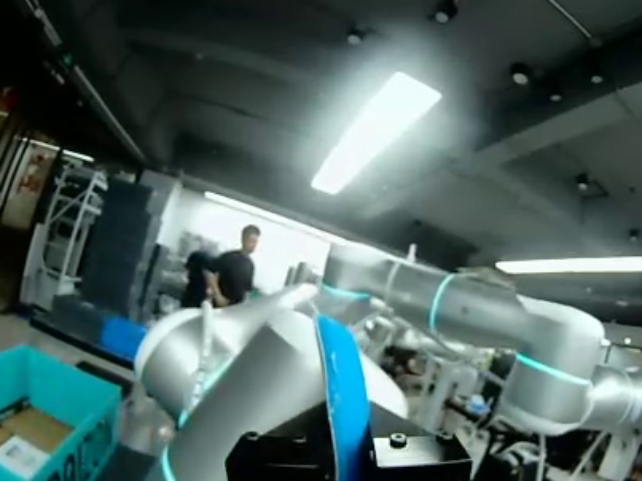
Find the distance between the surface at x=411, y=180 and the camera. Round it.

396 cm

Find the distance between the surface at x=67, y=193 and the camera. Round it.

343 cm

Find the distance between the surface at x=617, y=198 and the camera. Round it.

257 cm

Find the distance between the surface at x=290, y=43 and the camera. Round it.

259 cm

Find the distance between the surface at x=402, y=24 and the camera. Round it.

204 cm

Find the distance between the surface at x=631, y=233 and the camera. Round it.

285 cm

